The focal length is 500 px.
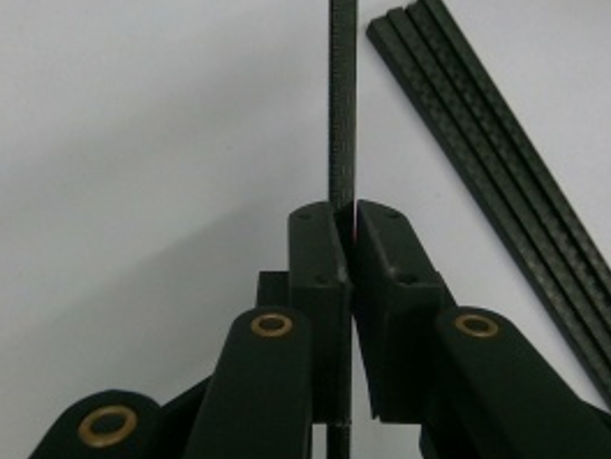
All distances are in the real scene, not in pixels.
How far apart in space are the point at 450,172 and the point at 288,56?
0.060m

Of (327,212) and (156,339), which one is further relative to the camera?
(156,339)

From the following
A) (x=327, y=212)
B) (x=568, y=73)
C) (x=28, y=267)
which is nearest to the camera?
(x=327, y=212)

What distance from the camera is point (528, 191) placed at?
5.91 inches

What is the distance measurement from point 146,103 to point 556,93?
12.8cm

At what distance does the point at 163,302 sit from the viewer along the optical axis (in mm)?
139

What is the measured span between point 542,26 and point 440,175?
0.063 meters

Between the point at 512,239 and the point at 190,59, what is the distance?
109mm

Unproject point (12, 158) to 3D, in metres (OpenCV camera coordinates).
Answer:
(-0.083, -0.020, 0.139)

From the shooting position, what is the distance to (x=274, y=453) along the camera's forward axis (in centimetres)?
5.1

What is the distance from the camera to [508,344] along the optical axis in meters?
0.069

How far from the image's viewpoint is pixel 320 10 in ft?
0.506

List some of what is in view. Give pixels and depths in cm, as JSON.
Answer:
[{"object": "thin black stick", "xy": [341, 73], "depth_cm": 9.4}]

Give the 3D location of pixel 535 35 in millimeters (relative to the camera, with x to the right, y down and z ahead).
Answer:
(75, -63, 161)

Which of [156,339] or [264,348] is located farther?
[156,339]

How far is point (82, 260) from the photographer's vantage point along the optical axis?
138 millimetres

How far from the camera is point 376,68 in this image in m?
0.154

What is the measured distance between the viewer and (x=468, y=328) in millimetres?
75
